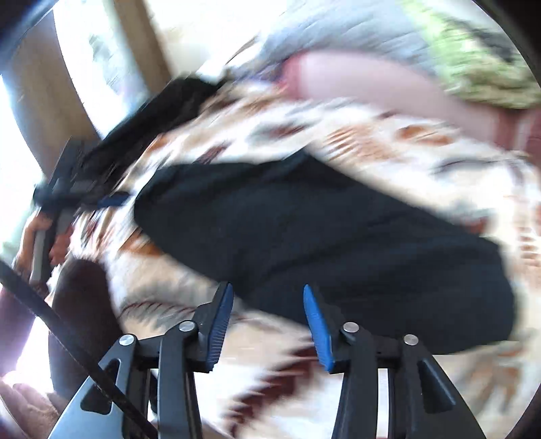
Next: pixel (151, 331) or pixel (251, 181), which is closer to the camera?
pixel (151, 331)
Does pixel (355, 110) appear closer to the camera than pixel (183, 306) in this picture? Write 1 for yes and 0 for no.
0
Say the depth of pixel (366, 278). Answer in millimetres. Digits only.
177
How far from pixel (268, 143) is pixel (342, 145) in millimetres? Digits only.
144
Please tell me the depth of pixel (342, 145) as seen from the camera. Answer in millimetres. Digits only.
333
Distance of pixel (268, 143) from the lens in millimetres? Digits only.
383
